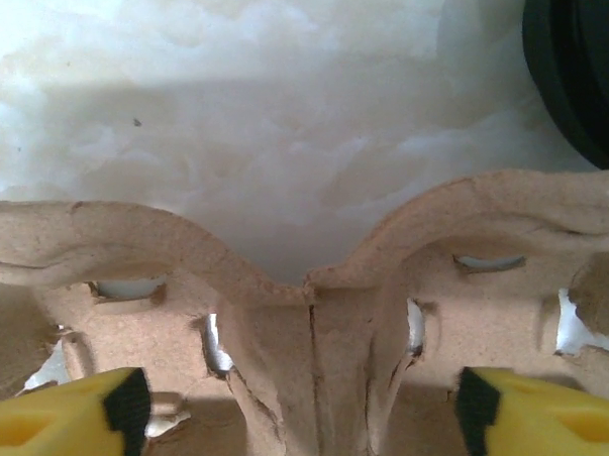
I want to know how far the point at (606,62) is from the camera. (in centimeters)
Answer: Around 7.5 centimeters.
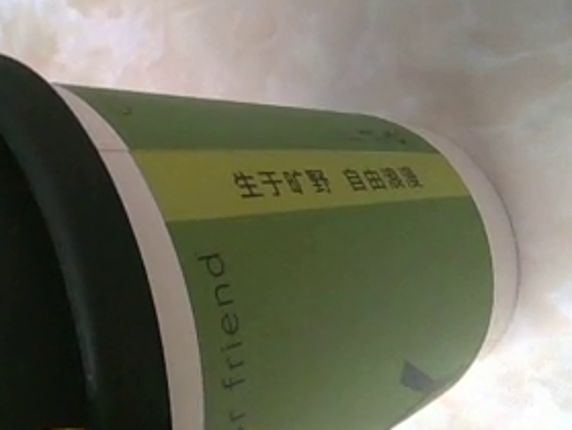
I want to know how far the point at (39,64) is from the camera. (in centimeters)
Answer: Around 29.6 centimeters.
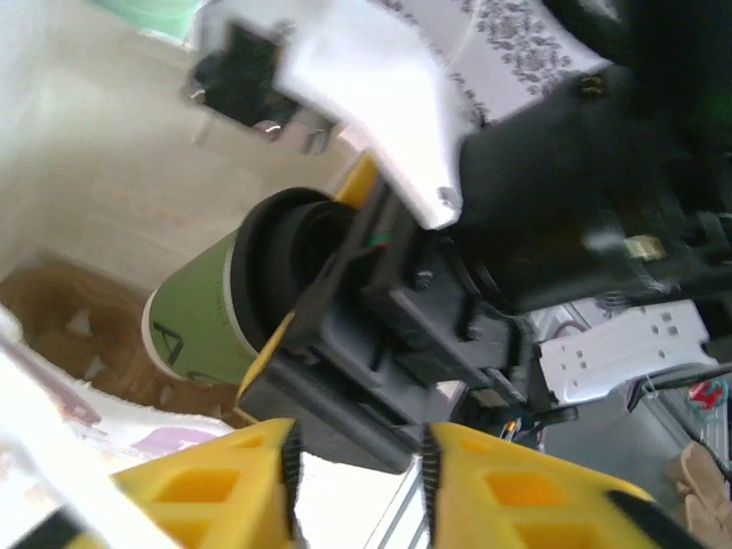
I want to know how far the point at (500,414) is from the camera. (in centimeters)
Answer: Around 55.2 centimeters.
